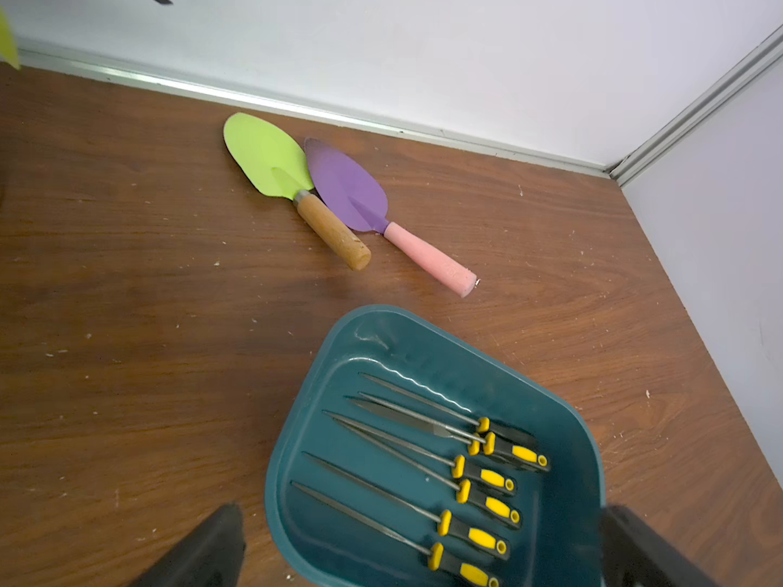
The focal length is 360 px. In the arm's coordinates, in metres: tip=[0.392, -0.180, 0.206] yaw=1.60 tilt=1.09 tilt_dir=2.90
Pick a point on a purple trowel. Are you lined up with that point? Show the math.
Purple trowel: pixel (352, 193)
Spot straight below the gripper: (286, 532)
Gap right in the image ≈ 0.013 m
Gap up in the image ≈ 0.282 m
Image right, in the arm's axes = (cos(yaw), sin(yaw)) = (cos(1.60), sin(1.60)) = (-0.029, 1.000)
Image up, in the arm's axes = (-sin(yaw), cos(yaw)) = (-1.000, -0.029)
Move = gap right · image right + gap up · image up = 0.013 · (-0.029, 1.000) + 0.282 · (-1.000, -0.029) = (-0.282, 0.005) m
New position = tip + move = (0.392, -0.180) + (-0.282, 0.005) = (0.110, -0.175) m
Distance to move = √((-0.282)² + 0.005²) = 0.282 m
Lined up (within 0.02 m)? 0.282 ≥ 0.02, so no
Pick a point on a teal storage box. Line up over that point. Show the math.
Teal storage box: pixel (381, 342)
Spot straight below the gripper: (286, 532)
Gap right in the image ≈ 0.048 m
Gap up in the image ≈ 0.124 m
Image right, in the arm's axes = (cos(yaw), sin(yaw)) = (cos(1.60), sin(1.60)) = (-0.029, 1.000)
Image up, in the arm's axes = (-sin(yaw), cos(yaw)) = (-1.000, -0.029)
Move = gap right · image right + gap up · image up = 0.048 · (-0.029, 1.000) + 0.124 · (-1.000, -0.029) = (-0.125, 0.044) m
New position = tip + move = (0.392, -0.180) + (-0.125, 0.044) = (0.267, -0.136) m
Distance to move = √((-0.125)² + 0.044²) = 0.133 m
Lined up to begin with (within 0.02 m)? 0.133 ≥ 0.02, so no
